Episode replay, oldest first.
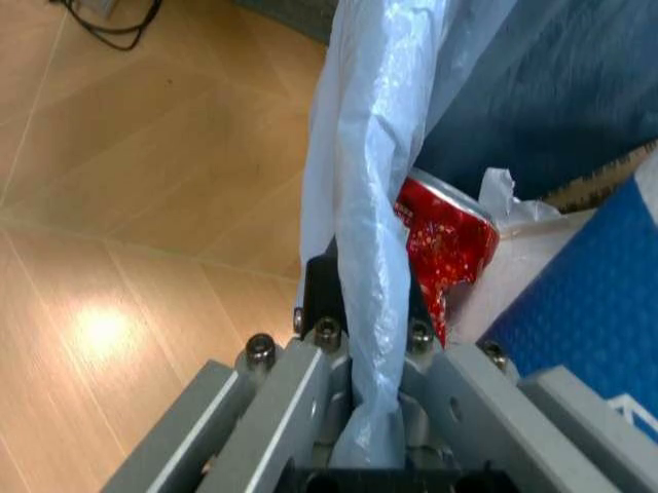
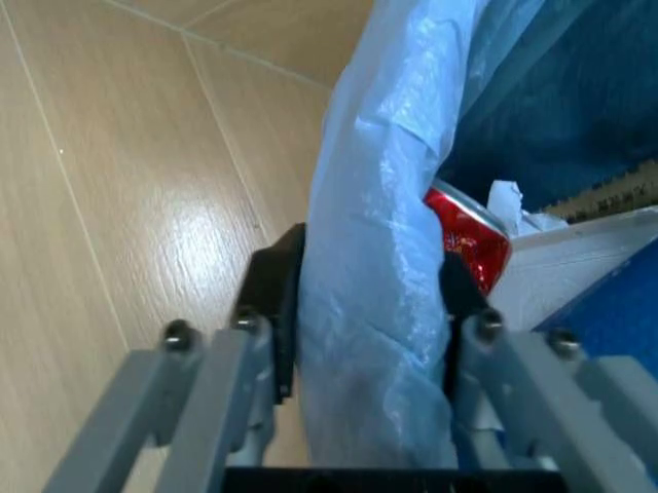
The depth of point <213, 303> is 0.298 metres.
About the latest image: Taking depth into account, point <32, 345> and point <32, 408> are 0.039 metres apart.
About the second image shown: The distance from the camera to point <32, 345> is 0.277 metres.
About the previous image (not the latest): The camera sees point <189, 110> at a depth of 0.865 metres.
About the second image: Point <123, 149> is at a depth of 0.308 metres.
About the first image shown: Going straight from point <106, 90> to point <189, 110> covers 0.192 metres.
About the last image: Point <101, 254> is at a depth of 0.293 metres.
